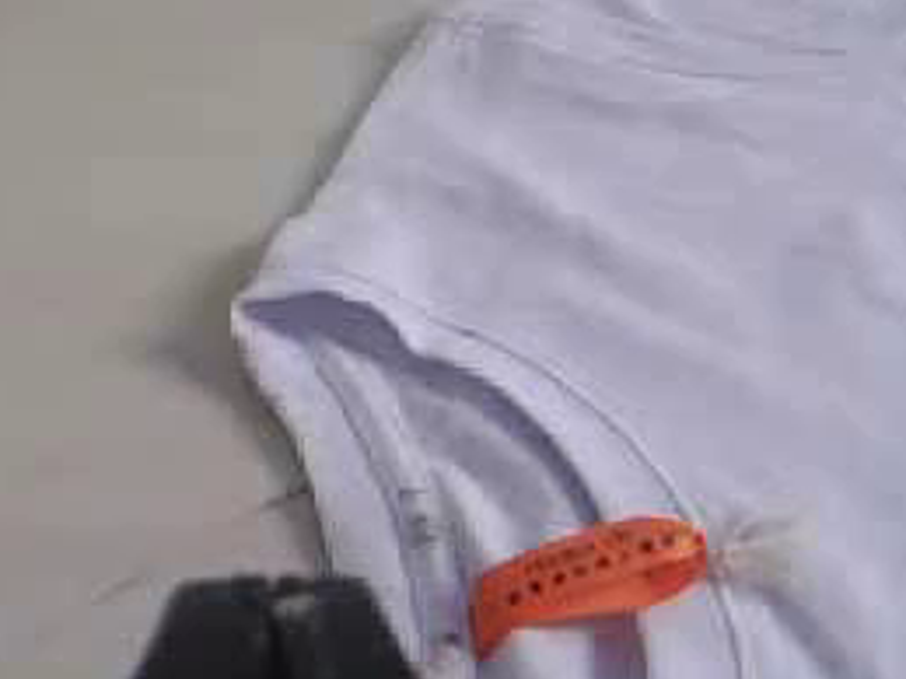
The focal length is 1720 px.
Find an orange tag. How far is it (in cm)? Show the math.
Position in the image: (585, 582)
Opposite edges: (470, 611), (706, 544)
Apparent size = sqrt((706 - 470)**2 + (611 - 544)**2) = 245 px
Real size ~ 5.1 cm
Distance from the camera = focal length * real size / apparent size = 1720 * 5.1 / 245 = 35.8 cm
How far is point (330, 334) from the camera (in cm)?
43.3
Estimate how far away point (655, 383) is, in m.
0.41
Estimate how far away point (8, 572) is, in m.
0.37
